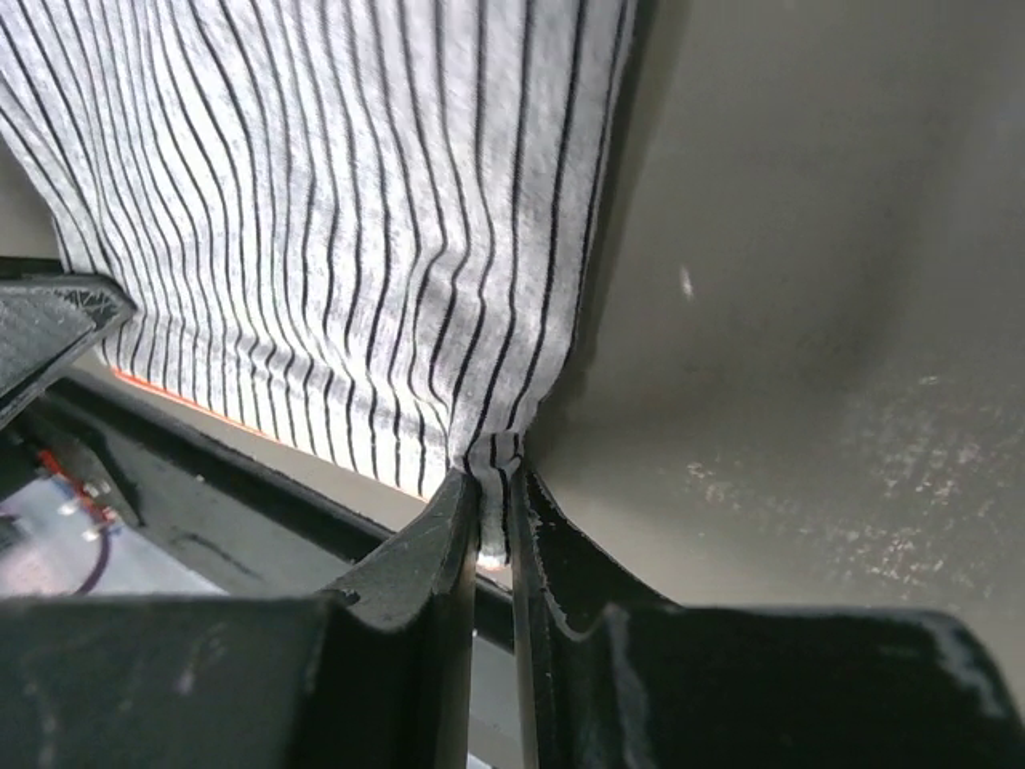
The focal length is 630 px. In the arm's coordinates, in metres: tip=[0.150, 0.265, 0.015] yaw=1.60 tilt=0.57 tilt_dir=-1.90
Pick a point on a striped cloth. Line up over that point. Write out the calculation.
Striped cloth: pixel (322, 225)
Spot straight below the gripper: (510, 458)
Error right in the image: about -0.044 m
Error up in the image: about 0.051 m
Image right, in the arm's axes = (cos(yaw), sin(yaw)) = (cos(1.60), sin(1.60)) = (-0.029, 1.000)
Image up, in the arm's axes = (-sin(yaw), cos(yaw)) = (-1.000, -0.029)
Move = error right * image right + error up * image up = -0.044 * (-0.029, 1.000) + 0.051 * (-1.000, -0.029) = (-0.050, -0.045) m
Target = tip + move = (0.150, 0.265) + (-0.050, -0.045) = (0.100, 0.220) m
Length of the move = sqrt((-0.050)^2 + (-0.045)^2) = 0.067 m
Lined up already (within 0.02 m)? 0.067 >= 0.02, so no
